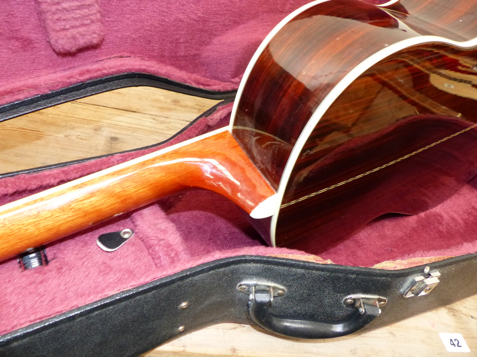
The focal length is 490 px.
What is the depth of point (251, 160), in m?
0.533
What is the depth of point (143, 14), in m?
0.577
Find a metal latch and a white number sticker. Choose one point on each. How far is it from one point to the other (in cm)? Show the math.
Metal latch: pixel (421, 283), depth ≈ 51.9 cm
White number sticker: pixel (454, 342), depth ≈ 58.0 cm
Difference in the image plane ≈ 10.4 cm
Depth difference = 58.0 - 51.9 = 6.1 cm
Straight-line distance = sqrt(difference in the image plane^2 + depth difference^2) = sqrt(10.4^2 + 6.1^2) = 12.1 cm
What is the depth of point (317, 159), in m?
0.493
